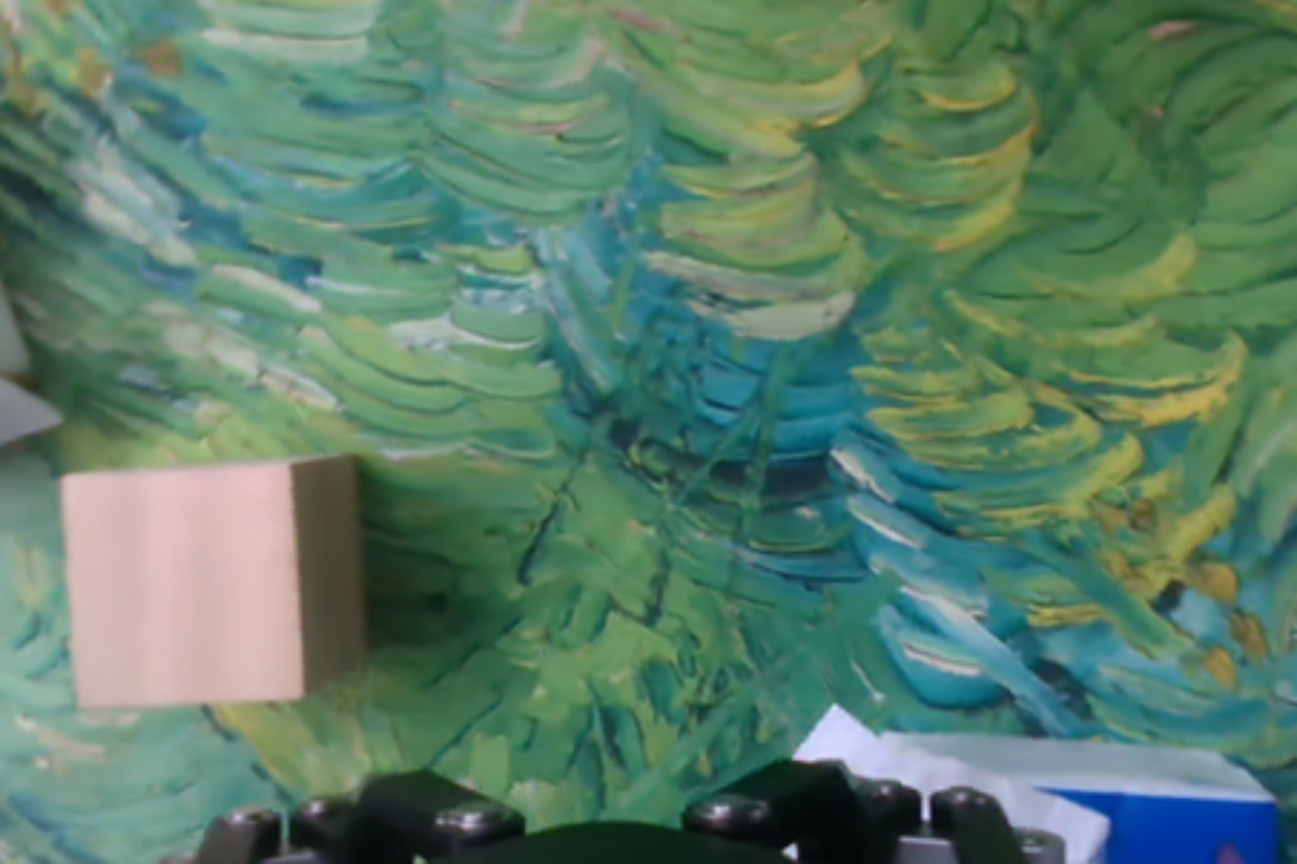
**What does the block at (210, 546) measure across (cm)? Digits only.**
7.4

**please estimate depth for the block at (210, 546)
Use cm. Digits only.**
31.9

